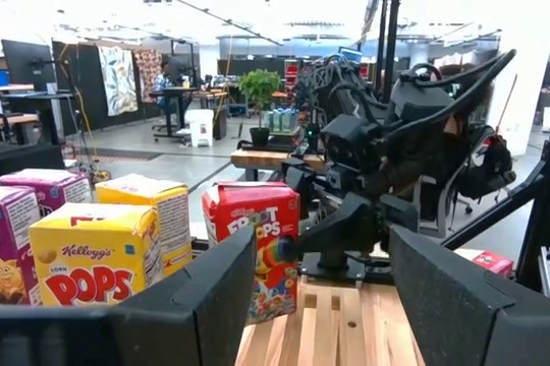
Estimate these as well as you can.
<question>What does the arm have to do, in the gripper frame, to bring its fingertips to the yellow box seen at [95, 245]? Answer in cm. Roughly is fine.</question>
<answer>left by 15 cm, then down by 6 cm, then forward by 10 cm</answer>
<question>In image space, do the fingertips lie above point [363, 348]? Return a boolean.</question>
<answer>true</answer>
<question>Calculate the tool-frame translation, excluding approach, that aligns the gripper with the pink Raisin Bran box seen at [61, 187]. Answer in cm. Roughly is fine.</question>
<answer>left by 23 cm, then down by 5 cm</answer>
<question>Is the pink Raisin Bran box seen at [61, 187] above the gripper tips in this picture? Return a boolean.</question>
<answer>true</answer>
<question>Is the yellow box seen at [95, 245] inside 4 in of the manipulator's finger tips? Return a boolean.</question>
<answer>false</answer>
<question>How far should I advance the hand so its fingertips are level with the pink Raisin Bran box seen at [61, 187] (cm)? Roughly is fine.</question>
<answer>approx. 19 cm</answer>
